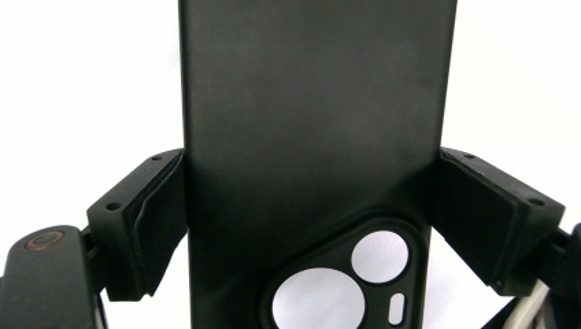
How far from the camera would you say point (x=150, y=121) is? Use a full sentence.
In camera coordinates, point (x=150, y=121) has a depth of 162 millimeters.
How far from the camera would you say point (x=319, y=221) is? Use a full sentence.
In camera coordinates, point (x=319, y=221) has a depth of 86 millimeters.
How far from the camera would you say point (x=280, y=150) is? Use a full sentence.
In camera coordinates, point (x=280, y=150) has a depth of 82 millimeters.
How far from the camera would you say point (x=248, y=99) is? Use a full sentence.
In camera coordinates, point (x=248, y=99) has a depth of 80 millimeters.
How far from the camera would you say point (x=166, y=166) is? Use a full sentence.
In camera coordinates, point (x=166, y=166) has a depth of 81 millimeters.
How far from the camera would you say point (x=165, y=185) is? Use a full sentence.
In camera coordinates, point (x=165, y=185) has a depth of 77 millimeters.
